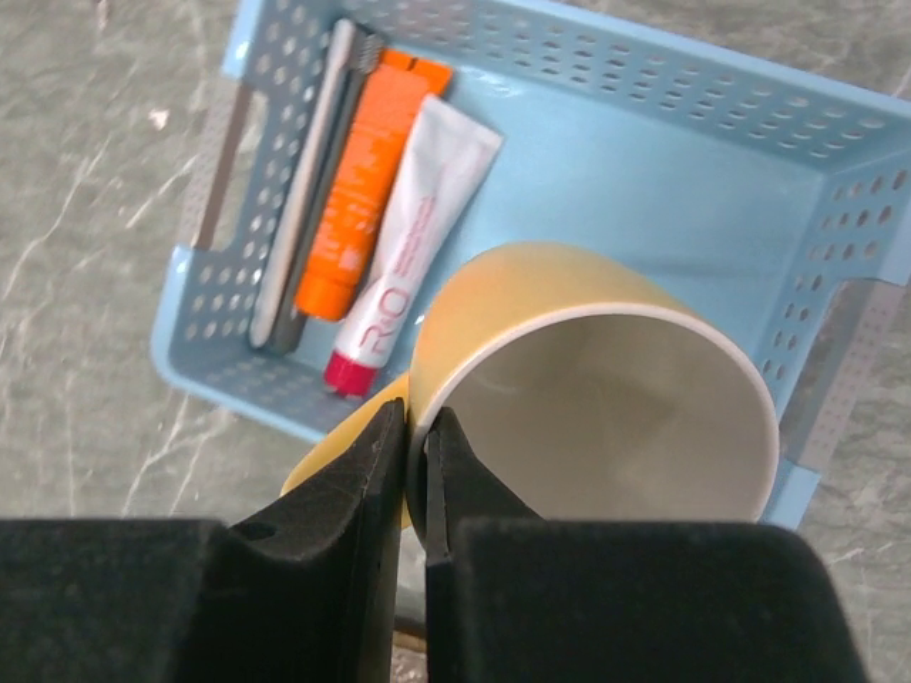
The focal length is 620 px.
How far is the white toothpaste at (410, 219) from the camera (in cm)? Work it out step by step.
Actual span ≈ 15.8 cm
Opposite edges: (327, 380), (465, 116)
Span in the image = √((465 − 327)² + (380 − 116)²) = 298 px
Depth = focal length × actual span ÷ span in the image = 620 × 15.8 ÷ 298 = 32.9 cm
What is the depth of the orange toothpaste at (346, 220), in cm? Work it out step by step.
Actual span ≈ 15.0 cm
Opposite edges: (306, 313), (417, 59)
Span in the image = √((417 − 306)² + (313 − 59)²) = 277 px
Depth = focal length × actual span ÷ span in the image = 620 × 15.0 ÷ 277 = 33.6 cm
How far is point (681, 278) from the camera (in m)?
0.327
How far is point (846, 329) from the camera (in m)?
0.245
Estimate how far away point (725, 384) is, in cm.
13.8
